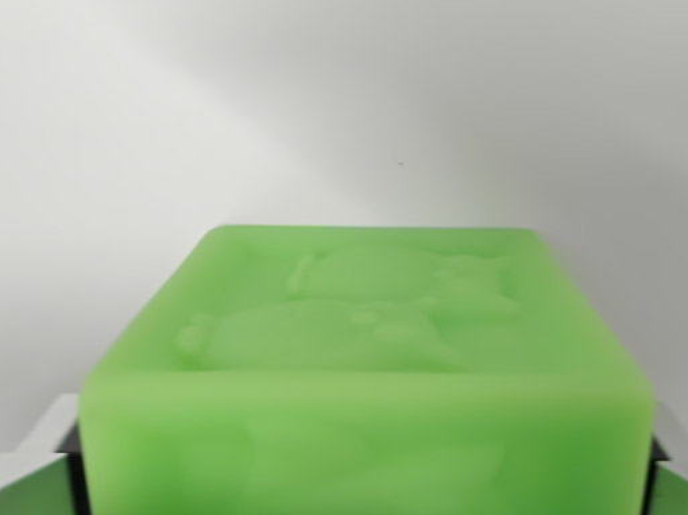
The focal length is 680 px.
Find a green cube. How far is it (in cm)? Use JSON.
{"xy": [325, 392], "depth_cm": 7.3}
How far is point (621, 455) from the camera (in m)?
0.076
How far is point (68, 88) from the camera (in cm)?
10.4
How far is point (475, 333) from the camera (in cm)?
8.5
